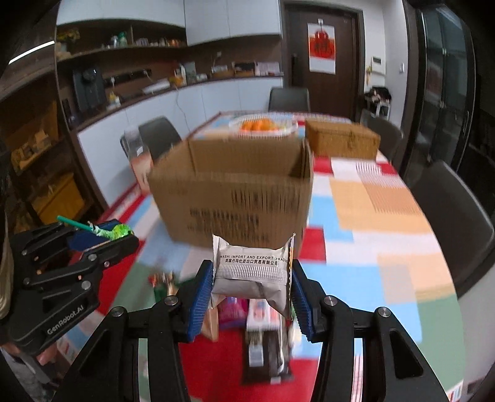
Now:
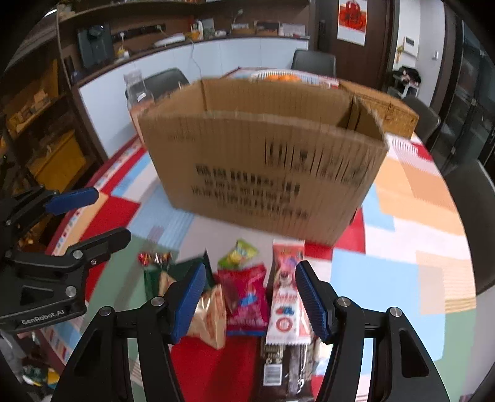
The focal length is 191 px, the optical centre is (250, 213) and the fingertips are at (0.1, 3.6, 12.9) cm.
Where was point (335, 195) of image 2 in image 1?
[283, 222]
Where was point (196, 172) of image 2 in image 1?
[190, 214]
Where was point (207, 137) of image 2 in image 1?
[196, 190]
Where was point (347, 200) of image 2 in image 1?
[293, 224]
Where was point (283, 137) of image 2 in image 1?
[241, 188]
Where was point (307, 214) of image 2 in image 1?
[269, 237]
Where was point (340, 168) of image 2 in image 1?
[281, 203]
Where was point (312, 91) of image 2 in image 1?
[271, 144]
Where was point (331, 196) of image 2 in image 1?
[281, 223]
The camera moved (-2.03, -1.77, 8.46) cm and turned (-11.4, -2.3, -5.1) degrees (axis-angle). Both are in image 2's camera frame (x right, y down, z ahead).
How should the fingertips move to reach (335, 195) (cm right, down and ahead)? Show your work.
In image 1: (283, 222)
Lens distortion: too large to triangulate
Depth ≈ 15.5 cm
Right of the camera ≈ 7.4 cm
Down from the camera ≈ -1.5 cm
Offset = (right, down, depth) - fingertips = (7.4, -1.5, 15.5) - (0.1, 3.6, 12.9) = (7.3, -5.1, 2.6) cm
Would closing now pinch that exact spot? no
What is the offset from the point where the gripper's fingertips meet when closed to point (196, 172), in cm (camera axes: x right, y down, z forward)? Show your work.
In image 1: (190, 214)
Lens distortion: small
Corrected for the turn = (190, 214) rotated by (11.4, 2.3, 5.1) degrees = (199, 171)
Disparity in x = 199 - 196 = 3 px, too small to triangulate
Depth ≈ 18.9 cm
Right of the camera ≈ -5.5 cm
Down from the camera ≈ -4.2 cm
Offset = (right, down, depth) - fingertips = (-5.5, -4.2, 18.9) - (0.1, 3.6, 12.9) = (-5.6, -7.8, 6.0) cm
Would closing now pinch that exact spot? no
